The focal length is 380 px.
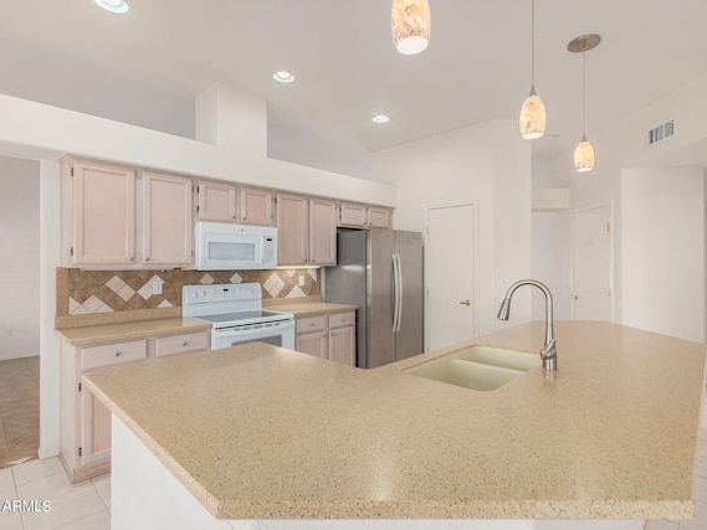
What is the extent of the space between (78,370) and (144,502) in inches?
60.9

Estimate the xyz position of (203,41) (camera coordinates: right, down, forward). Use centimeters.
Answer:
(-102, -153, 259)

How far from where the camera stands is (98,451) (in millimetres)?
2456

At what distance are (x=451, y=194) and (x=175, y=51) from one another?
2.94m

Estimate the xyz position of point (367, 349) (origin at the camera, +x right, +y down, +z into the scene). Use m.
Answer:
(0.15, 0.89, 3.96)

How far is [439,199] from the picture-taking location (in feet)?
14.4

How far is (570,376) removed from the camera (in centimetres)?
142

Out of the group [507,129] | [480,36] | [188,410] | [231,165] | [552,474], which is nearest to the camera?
[552,474]

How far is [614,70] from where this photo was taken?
2.95 metres

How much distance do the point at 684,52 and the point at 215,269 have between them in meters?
4.08

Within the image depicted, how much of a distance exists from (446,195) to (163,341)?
3.21 metres

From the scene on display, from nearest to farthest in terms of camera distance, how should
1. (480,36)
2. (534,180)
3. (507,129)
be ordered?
1. (480,36)
2. (507,129)
3. (534,180)

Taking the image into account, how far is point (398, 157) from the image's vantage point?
4.82m

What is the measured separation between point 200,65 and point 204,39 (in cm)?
37

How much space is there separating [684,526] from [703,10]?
2.99 metres

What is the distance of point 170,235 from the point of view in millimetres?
3032

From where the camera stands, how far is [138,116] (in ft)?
12.6

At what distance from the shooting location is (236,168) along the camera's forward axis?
10.9 ft

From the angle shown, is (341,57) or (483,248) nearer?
(341,57)

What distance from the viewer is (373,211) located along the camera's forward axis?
4.60 meters

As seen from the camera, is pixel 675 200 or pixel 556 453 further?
pixel 675 200

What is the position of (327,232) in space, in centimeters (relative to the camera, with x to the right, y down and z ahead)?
(-28, -35, 413)
